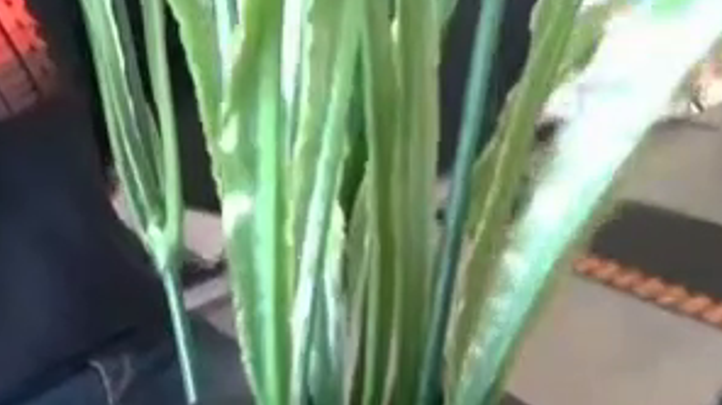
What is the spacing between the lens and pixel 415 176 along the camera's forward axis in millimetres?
84

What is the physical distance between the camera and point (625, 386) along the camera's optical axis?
0.437 meters

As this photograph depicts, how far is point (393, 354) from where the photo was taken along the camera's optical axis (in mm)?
85

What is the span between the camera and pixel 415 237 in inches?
3.33

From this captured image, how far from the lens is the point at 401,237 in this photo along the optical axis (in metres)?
0.084

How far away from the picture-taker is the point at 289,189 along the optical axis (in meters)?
0.082

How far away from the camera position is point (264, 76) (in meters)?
0.080

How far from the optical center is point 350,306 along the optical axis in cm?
8.5

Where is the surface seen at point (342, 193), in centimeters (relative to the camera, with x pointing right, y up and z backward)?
(-0.2, 0.1, -8.4)

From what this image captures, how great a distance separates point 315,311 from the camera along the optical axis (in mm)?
84
